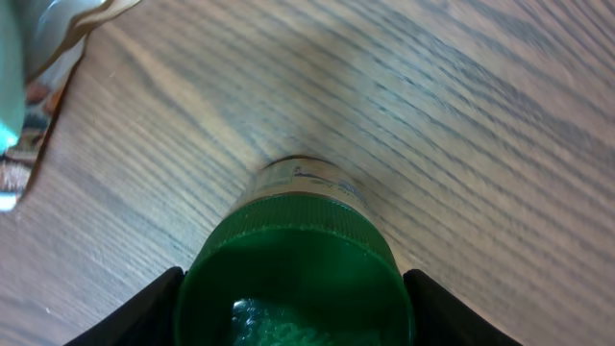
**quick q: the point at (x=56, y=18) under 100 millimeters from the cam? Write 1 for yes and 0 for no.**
0

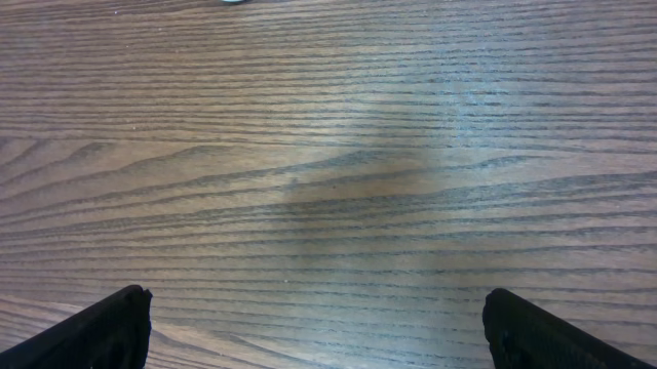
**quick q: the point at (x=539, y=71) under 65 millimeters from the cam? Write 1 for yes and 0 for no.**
0

